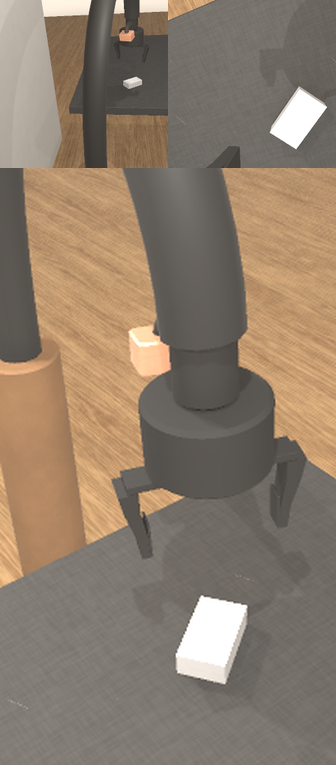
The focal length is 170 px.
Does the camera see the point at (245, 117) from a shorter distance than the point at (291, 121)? No
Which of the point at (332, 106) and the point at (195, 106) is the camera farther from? point at (195, 106)
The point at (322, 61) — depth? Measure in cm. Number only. 18.5
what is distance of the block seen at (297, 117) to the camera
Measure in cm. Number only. 18.3
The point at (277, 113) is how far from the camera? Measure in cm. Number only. 20.7
